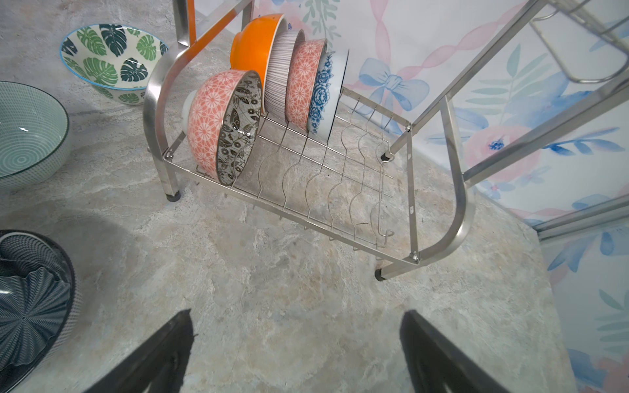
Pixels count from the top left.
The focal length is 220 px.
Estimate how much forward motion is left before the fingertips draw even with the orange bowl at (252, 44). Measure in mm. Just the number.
247
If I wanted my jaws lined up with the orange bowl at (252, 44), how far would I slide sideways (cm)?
4.9 left
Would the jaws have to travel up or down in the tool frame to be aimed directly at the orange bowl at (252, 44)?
up
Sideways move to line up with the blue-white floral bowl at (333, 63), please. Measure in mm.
47 right
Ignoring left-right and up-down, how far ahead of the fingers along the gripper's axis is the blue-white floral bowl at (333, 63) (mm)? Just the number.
248
